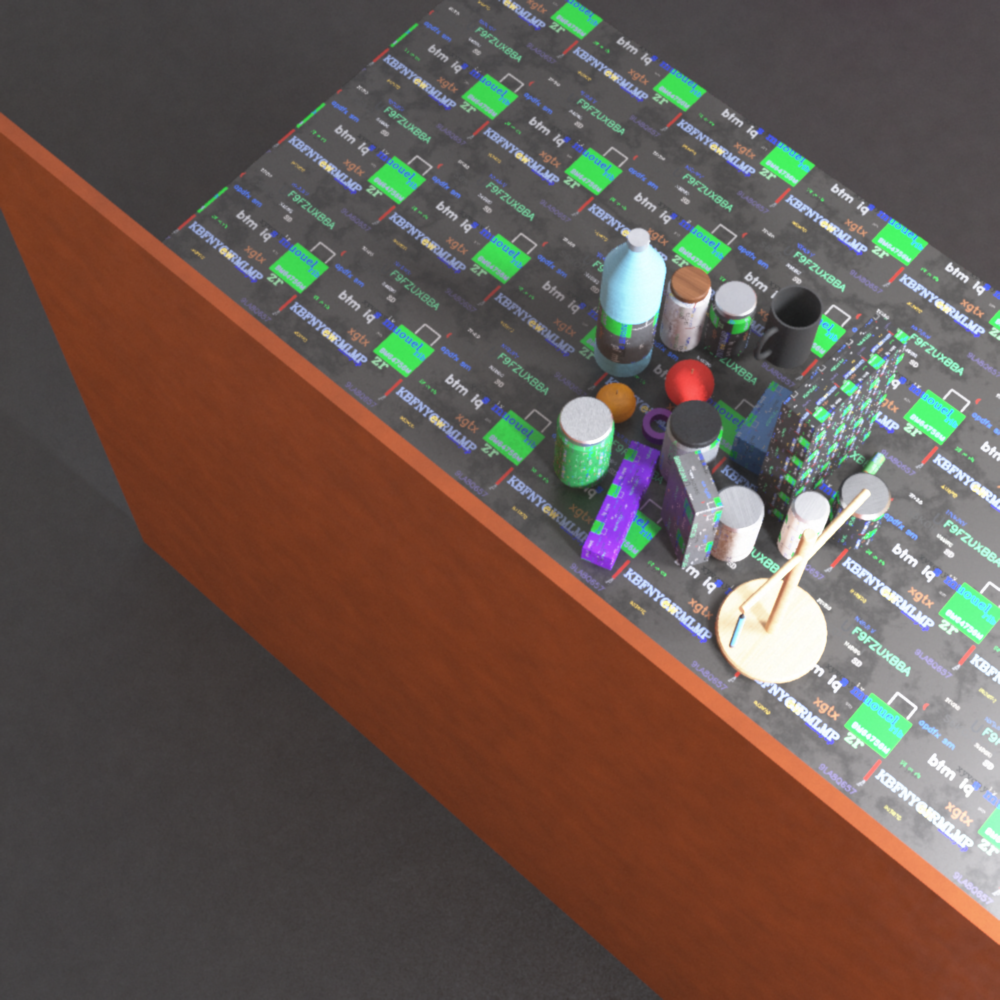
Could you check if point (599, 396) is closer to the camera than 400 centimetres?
Yes.

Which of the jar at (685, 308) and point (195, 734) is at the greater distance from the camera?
Point (195, 734).

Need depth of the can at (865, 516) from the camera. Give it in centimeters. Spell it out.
Two hundred forty-four centimetres.

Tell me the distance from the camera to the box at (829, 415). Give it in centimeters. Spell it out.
Two hundred thirty centimetres.

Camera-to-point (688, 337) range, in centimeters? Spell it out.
Two hundred sixty-four centimetres.

